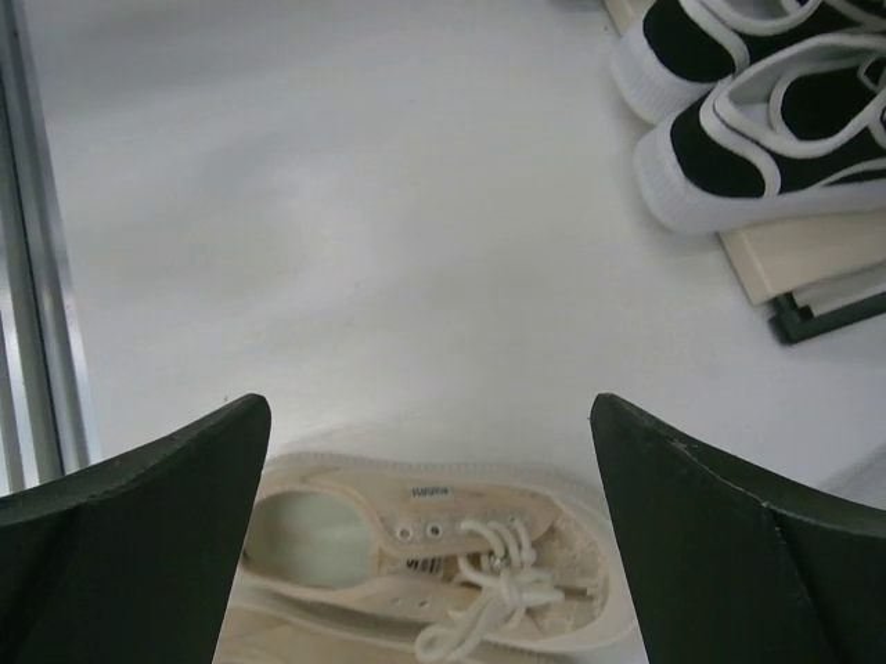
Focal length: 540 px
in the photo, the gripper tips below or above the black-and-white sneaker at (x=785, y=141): below
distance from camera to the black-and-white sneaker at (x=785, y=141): 29.2 cm
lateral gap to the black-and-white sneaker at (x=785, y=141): 19.1 cm right
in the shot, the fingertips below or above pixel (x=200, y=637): above
